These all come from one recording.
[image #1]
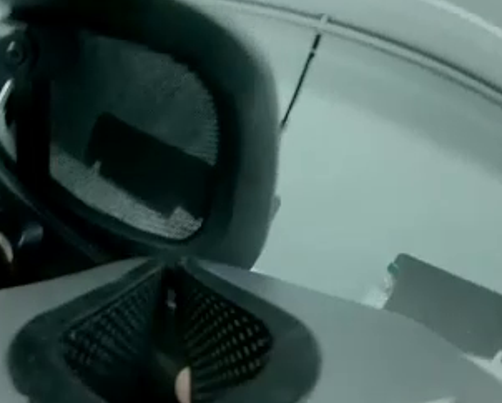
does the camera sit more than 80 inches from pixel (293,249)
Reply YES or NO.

NO

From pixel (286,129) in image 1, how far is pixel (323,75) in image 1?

About 10.6 inches

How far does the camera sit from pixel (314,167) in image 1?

About 40.3 inches

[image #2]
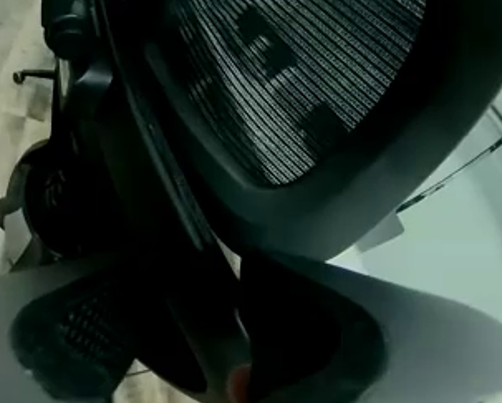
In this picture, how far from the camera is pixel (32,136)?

About 32.3 inches

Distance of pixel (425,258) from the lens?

About 49.4 inches

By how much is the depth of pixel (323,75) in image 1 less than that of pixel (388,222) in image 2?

6.1 inches

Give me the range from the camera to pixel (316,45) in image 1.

About 37.4 inches

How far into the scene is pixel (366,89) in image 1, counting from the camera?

About 37.5 inches

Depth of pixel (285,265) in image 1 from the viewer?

About 42.9 inches

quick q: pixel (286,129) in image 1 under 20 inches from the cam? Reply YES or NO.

NO

